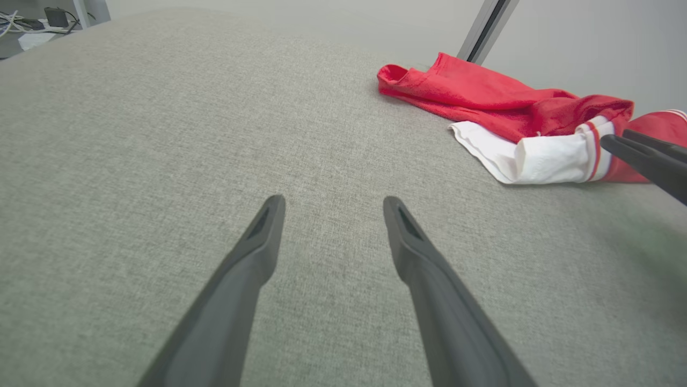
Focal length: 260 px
### how far away is the garment at pixel <510, 107> from the camera in this shot
around 10.7 inches

### how far away is point <606, 277> from the camera in this shot
around 6.7 inches

### how far away is point <597, 356> from the camera in this shot
around 5.4 inches

### how far away is point <279, 39> from the camera in this shot
around 13.3 inches

### how far away is point <526, 135> from the camera in this shot
around 10.1 inches

